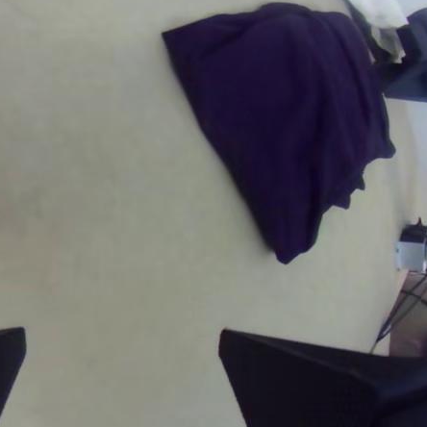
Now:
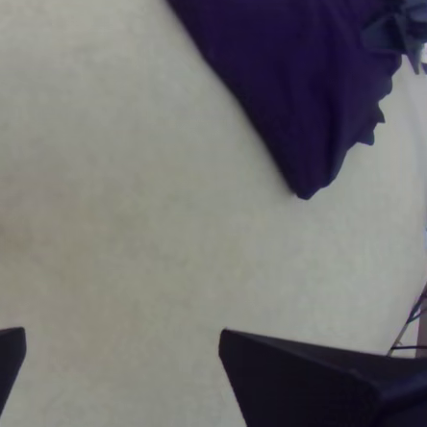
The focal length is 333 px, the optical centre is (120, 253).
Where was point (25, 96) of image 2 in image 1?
out of view
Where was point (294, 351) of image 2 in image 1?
on the gripper
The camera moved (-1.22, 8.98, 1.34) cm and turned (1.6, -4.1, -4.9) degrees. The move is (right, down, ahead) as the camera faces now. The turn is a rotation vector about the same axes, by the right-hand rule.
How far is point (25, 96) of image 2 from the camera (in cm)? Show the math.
In image 1: out of view, so can't triangulate
Estimated depth ≈ 16.1 cm
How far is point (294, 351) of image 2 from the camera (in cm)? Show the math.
In image 1: it moves with the camera, so can't triangulate
Estimated depth ≈ 6.7 cm
